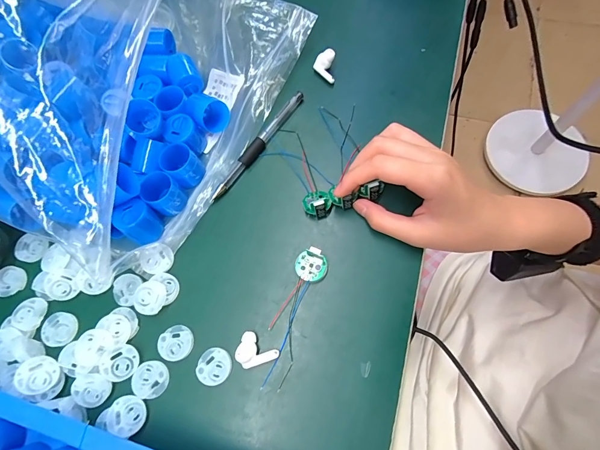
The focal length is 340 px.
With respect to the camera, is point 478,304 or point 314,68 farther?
point 478,304

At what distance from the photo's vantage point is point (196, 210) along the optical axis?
0.979 ft

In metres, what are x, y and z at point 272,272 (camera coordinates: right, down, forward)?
(-0.023, 0.040, 0.277)

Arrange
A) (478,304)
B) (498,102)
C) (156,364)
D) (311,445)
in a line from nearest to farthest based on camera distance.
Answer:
1. (311,445)
2. (156,364)
3. (478,304)
4. (498,102)

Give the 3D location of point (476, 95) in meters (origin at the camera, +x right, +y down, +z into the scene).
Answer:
(0.808, -0.595, 1.536)

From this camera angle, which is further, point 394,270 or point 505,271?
point 505,271

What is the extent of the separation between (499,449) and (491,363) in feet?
0.254

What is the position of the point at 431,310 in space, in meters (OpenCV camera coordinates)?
(0.180, 0.117, 0.460)

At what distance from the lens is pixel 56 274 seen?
0.276 m

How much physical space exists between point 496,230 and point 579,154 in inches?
43.06

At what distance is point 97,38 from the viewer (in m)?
0.245

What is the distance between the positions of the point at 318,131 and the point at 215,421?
0.256 meters

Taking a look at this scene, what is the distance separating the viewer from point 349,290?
268 millimetres

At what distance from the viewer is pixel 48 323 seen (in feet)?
0.893

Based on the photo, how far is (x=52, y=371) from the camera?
0.253 metres

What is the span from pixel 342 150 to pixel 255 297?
0.153 metres

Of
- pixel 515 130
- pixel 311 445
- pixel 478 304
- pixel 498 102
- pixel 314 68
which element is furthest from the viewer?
pixel 498 102

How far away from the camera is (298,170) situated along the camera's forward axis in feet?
1.003

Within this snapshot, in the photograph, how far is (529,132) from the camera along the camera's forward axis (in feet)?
3.606

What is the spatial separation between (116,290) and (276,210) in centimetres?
14.8

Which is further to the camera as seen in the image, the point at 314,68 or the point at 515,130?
the point at 515,130

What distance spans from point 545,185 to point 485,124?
0.288 m

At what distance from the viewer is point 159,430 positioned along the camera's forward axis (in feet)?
0.805
